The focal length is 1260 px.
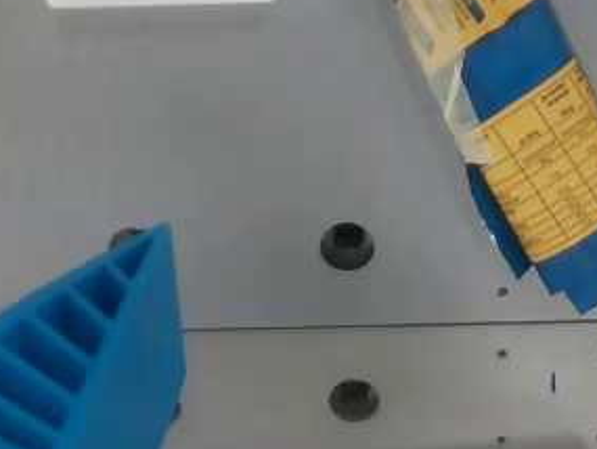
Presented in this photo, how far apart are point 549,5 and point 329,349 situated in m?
0.144

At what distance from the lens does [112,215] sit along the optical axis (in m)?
0.427

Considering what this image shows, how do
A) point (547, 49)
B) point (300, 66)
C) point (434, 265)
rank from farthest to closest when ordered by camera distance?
point (434, 265), point (300, 66), point (547, 49)

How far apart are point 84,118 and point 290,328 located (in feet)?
0.324

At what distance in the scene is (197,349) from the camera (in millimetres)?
446

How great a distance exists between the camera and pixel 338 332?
17.29 inches

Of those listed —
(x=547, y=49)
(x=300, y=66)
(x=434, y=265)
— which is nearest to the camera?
(x=547, y=49)

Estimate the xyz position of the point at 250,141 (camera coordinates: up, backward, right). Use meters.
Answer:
(0.027, -0.411, -0.015)

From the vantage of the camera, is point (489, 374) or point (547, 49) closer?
point (547, 49)

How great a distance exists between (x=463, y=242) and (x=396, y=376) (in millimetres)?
57

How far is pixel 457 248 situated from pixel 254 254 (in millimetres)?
68

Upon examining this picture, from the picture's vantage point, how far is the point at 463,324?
43.4 centimetres

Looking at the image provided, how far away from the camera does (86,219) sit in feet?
1.406

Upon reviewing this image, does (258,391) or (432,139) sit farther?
(258,391)

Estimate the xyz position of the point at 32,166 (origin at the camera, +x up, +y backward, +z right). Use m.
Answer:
(0.018, -0.422, -0.085)

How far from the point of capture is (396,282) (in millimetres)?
429

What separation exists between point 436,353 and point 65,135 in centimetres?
14.4

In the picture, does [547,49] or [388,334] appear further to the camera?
[388,334]

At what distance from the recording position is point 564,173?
37.8cm

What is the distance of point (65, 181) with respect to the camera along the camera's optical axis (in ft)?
1.388

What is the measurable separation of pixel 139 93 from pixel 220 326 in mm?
86

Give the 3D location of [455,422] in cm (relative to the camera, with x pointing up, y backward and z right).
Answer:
(-7.1, -45.1, 5.6)

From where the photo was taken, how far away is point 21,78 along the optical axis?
0.409 metres
